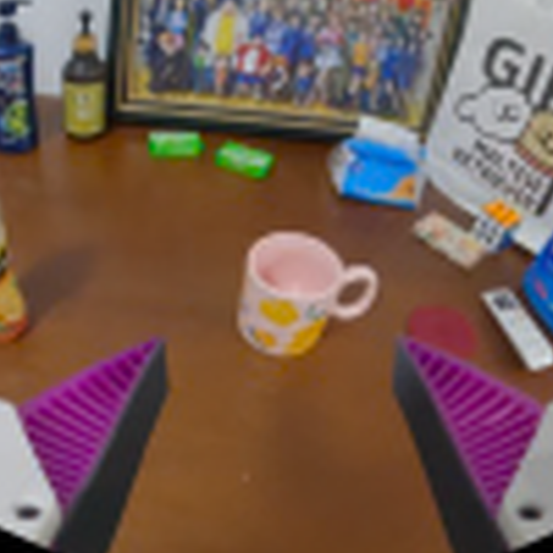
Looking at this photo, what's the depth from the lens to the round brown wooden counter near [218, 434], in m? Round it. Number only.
0.43
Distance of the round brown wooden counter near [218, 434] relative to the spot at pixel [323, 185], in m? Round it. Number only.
0.45
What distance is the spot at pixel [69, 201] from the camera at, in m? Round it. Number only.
0.62
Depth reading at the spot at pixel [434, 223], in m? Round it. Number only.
0.70
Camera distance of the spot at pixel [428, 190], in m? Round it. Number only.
0.79
